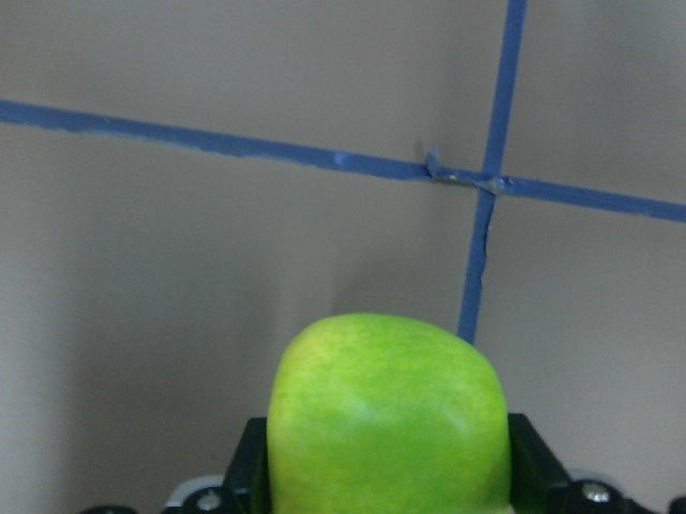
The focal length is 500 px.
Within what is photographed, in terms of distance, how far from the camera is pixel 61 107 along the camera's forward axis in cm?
22.4

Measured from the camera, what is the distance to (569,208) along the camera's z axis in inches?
10.38

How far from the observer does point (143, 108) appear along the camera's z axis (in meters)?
0.23

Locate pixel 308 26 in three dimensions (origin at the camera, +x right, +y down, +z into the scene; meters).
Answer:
(-0.018, -0.114, 0.242)

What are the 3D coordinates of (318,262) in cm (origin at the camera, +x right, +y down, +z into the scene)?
(-1.3, 0.2, 24.3)

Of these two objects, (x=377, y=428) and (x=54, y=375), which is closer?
(x=377, y=428)

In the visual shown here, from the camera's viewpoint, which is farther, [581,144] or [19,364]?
[581,144]

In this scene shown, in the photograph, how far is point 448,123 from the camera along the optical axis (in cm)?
25.3

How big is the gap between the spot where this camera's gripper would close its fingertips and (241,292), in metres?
0.11

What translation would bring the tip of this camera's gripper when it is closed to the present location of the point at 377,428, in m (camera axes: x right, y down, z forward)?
(-0.003, -0.006, -0.011)

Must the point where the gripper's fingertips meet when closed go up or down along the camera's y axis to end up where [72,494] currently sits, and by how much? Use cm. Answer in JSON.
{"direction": "down", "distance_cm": 5.0}

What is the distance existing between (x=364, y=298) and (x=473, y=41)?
5.63 inches

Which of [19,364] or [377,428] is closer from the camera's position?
[377,428]

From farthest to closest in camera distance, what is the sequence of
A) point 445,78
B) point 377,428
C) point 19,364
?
point 445,78 > point 19,364 > point 377,428

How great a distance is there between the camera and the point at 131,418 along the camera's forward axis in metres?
0.23

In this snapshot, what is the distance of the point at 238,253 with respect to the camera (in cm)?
23.7

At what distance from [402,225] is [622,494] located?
6.32 inches

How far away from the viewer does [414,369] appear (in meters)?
0.16

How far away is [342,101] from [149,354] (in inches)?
6.00

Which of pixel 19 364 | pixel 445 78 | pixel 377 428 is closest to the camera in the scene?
pixel 377 428

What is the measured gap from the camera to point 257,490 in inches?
5.03

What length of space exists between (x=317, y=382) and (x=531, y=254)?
0.15 m

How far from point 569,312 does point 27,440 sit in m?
0.27

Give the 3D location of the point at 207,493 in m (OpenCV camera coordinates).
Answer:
(-0.030, 0.052, 0.109)

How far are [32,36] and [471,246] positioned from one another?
0.748 feet

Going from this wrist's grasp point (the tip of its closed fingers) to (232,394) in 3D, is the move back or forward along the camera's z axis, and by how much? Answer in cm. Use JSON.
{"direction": "forward", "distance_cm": 7.7}

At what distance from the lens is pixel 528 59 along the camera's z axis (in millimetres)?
260
